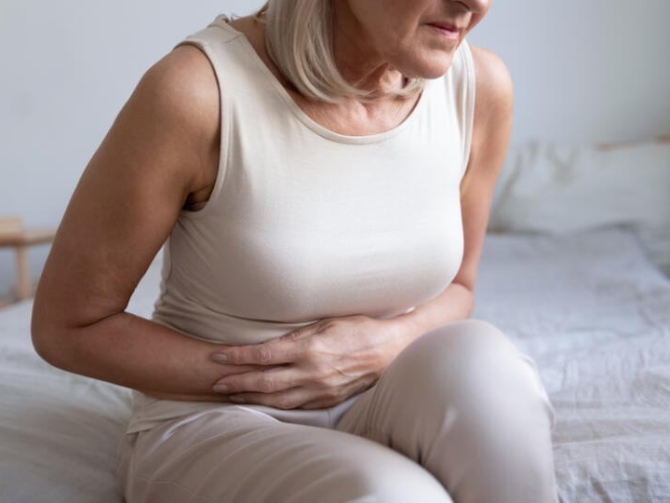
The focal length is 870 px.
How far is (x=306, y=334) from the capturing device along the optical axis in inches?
38.3

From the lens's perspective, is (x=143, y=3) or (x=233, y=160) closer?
(x=233, y=160)

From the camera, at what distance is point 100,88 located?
10.5ft

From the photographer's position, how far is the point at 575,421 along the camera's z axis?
1082 millimetres

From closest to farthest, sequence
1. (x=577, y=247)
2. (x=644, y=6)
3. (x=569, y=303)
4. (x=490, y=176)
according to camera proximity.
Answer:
1. (x=490, y=176)
2. (x=569, y=303)
3. (x=577, y=247)
4. (x=644, y=6)

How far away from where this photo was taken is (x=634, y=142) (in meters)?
3.01

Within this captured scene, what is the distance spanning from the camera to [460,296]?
1228 millimetres

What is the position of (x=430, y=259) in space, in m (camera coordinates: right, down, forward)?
(0.11, 0.01, 1.02)

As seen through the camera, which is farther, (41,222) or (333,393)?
(41,222)

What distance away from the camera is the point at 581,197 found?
266cm

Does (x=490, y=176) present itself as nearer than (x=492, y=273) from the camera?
Yes

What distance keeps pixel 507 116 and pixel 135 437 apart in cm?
64

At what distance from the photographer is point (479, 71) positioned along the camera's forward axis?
1.13 m

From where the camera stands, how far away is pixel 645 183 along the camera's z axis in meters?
2.66

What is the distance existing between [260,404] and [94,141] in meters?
2.51

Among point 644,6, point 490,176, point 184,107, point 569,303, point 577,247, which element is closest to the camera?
point 184,107

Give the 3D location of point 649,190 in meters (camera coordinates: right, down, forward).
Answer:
(0.96, -0.19, 2.66)

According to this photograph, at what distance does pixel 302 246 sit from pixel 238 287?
8 cm

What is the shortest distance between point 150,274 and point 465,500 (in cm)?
174

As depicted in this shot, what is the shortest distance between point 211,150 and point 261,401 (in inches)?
10.9

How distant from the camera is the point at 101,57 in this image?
3.17 m

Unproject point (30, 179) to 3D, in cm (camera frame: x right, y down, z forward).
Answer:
(-115, -27, 328)

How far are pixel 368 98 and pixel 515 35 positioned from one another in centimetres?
217
